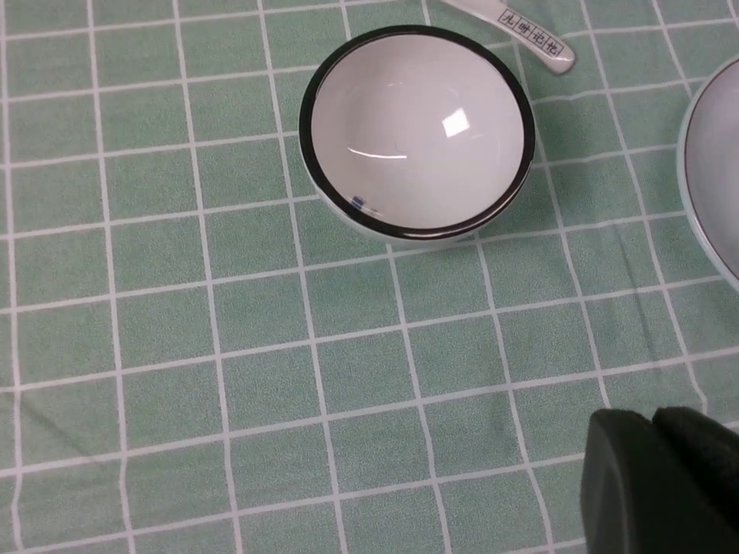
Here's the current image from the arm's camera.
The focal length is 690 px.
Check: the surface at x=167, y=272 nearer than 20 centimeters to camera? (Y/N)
N
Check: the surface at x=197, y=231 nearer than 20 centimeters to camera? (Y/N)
N
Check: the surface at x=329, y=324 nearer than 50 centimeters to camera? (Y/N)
Y
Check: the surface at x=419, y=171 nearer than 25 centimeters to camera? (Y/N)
N
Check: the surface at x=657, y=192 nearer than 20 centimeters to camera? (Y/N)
N
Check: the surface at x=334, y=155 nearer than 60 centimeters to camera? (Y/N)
Y
